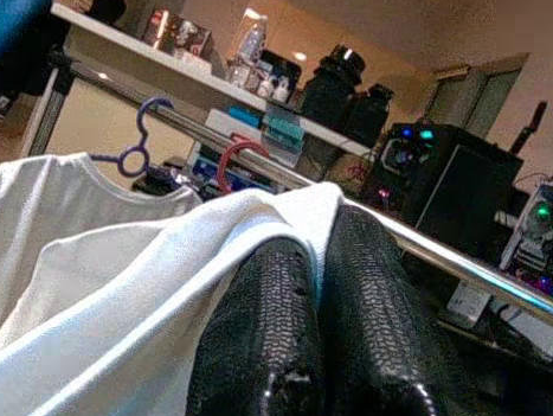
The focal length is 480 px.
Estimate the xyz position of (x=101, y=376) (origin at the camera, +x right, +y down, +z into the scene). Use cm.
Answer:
(-2.8, 2.6, 7.6)

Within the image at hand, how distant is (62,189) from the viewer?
0.56 meters

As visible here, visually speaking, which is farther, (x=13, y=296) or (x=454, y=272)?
(x=13, y=296)

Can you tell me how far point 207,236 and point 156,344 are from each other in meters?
0.02

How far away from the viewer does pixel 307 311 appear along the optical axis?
64mm

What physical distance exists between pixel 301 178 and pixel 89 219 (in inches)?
10.79

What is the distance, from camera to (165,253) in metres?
0.10

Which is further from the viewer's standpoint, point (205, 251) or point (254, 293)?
point (205, 251)

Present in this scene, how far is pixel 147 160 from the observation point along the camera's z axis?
595 mm

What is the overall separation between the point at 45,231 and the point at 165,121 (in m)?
0.19

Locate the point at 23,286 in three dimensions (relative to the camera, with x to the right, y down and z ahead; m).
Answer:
(-0.297, 0.091, 0.554)

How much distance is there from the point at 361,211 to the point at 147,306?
4.5 centimetres

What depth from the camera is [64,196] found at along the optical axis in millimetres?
565

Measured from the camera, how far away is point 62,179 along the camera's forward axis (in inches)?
22.01

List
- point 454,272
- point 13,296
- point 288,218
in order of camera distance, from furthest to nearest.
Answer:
point 13,296
point 454,272
point 288,218

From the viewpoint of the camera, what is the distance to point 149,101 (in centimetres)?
58.0

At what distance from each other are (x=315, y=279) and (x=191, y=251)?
2.9 centimetres

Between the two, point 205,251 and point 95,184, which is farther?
point 95,184

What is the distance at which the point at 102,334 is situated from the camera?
0.09 meters

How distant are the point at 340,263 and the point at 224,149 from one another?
46.5 cm

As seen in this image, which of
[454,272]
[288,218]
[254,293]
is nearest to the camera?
[254,293]

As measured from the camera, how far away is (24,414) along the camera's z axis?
0.254 ft

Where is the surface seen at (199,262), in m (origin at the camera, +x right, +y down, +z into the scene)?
(-0.015, 0.011, 0.095)
